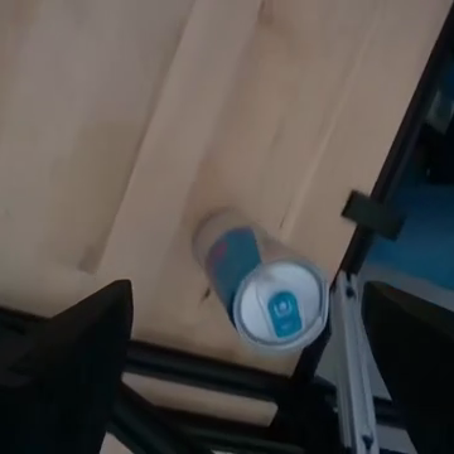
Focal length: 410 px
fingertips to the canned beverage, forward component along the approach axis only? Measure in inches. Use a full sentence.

Along the gripper's pointing direction, the canned beverage lies ahead of the fingertips by 3.4 in.

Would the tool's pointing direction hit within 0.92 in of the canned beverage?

No

